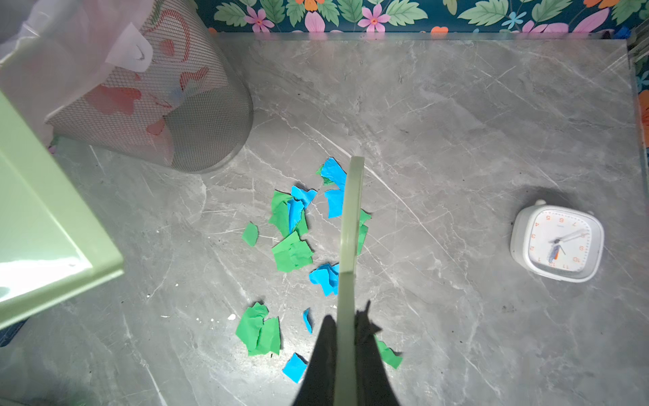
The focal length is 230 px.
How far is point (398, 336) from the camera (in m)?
0.35
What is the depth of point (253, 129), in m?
0.45
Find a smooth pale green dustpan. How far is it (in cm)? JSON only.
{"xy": [350, 216], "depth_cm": 11.5}
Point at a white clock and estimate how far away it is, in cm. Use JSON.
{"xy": [557, 235], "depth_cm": 31.6}
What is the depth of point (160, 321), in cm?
39.9
